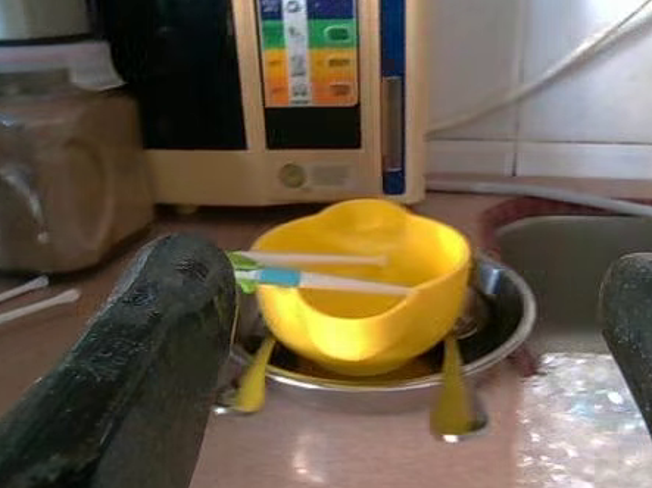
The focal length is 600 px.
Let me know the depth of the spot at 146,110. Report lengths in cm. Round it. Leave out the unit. 46
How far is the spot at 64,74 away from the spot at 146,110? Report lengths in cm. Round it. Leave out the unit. 9
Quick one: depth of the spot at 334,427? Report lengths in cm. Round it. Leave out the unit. 26
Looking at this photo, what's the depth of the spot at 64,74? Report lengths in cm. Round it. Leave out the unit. 38
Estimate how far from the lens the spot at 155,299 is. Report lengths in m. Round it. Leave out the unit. 0.08
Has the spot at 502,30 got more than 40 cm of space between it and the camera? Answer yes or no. yes
